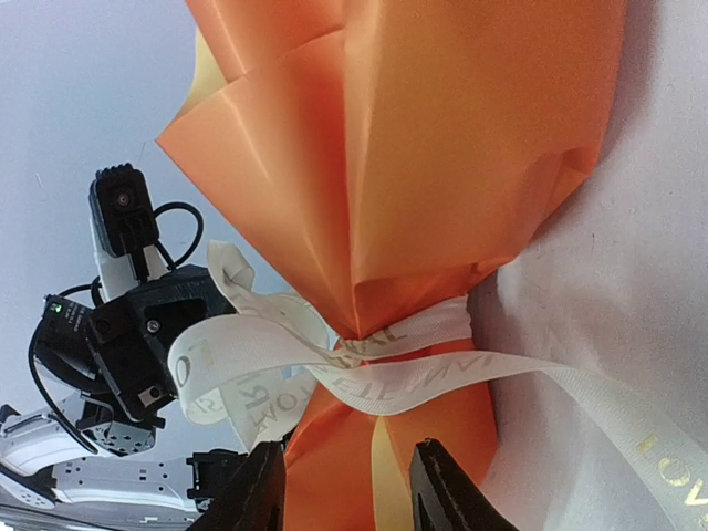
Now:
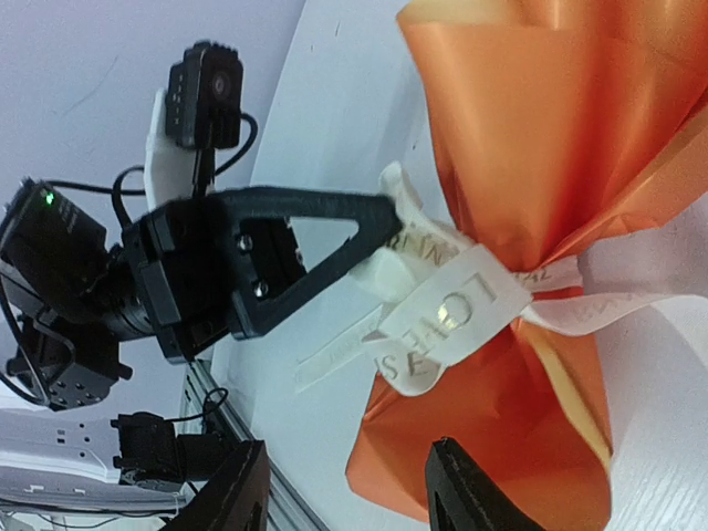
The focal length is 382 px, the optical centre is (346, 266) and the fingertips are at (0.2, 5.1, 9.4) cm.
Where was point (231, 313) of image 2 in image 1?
[166, 379]
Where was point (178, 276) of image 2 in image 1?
[114, 359]
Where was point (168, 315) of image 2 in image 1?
[115, 389]
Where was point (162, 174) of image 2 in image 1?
[110, 278]
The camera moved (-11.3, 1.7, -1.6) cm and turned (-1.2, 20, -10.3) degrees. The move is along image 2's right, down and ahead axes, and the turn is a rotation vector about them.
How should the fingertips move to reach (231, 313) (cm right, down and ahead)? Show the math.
Match in image 1: (166, 379)
Lens distortion: too large to triangulate
Depth ≈ 16.5 cm
Right of the camera ≈ -5.1 cm
Down from the camera ≈ 2.1 cm
From the fingertips = (right, down, depth) - fingertips = (-5.1, 2.1, 16.5) - (0.2, 5.1, 9.4) = (-5.3, -3.0, 7.1) cm
Would the fingertips close on that exact spot? no
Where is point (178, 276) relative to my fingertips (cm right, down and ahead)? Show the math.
Match in image 1: (114, 359)
Lens distortion: too large to triangulate
Depth ≈ 14.4 cm
Right of the camera ≈ -6.7 cm
Down from the camera ≈ 0.4 cm
From the fingertips = (right, down, depth) - fingertips = (-6.7, 0.4, 14.4) - (0.2, 5.1, 9.4) = (-6.9, -4.7, 5.0) cm
Would the fingertips close on that exact spot? no
